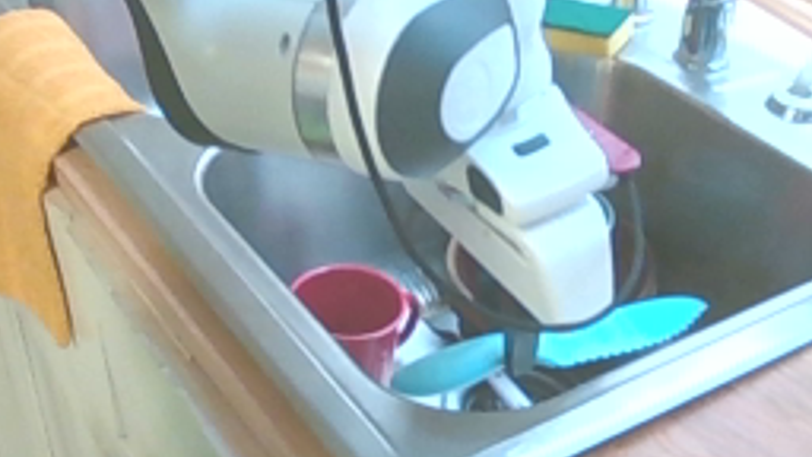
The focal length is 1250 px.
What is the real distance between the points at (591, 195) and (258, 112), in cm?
18.7
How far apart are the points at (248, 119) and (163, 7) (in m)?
0.07
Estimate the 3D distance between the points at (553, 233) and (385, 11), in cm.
16.4
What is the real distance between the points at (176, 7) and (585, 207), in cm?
24.0
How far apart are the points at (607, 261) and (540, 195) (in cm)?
6.1
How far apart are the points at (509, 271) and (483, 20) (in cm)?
18.4
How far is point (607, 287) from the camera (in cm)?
70.5
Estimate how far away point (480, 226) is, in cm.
75.0
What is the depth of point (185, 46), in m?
0.62
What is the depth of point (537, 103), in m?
0.69
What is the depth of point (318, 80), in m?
0.58
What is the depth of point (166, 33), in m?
0.62
